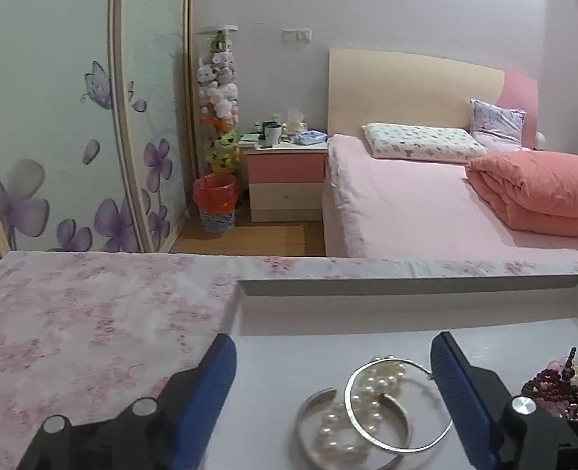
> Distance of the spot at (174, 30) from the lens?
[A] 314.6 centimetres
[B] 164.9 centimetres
B
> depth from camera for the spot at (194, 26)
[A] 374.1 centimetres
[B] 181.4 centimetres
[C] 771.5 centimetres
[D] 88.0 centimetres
B
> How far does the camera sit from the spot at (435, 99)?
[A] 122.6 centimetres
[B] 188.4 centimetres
B
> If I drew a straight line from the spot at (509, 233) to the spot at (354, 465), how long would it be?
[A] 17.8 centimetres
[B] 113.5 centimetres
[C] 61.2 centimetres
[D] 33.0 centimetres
B
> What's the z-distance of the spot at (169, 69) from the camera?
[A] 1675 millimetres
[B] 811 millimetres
A
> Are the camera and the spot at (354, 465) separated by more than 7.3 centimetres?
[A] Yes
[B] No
A
